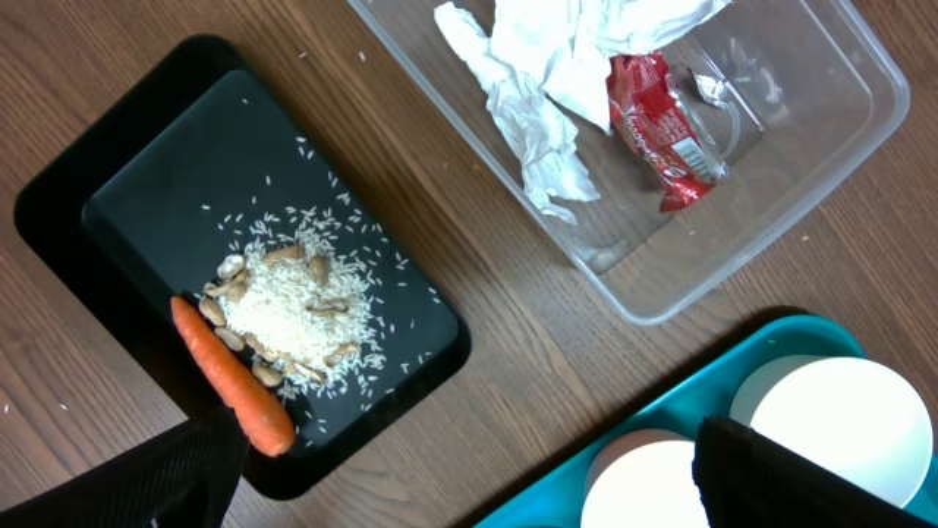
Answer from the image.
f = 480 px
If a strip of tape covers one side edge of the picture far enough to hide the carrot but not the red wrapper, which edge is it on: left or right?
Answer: left
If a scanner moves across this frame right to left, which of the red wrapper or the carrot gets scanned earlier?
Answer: the red wrapper
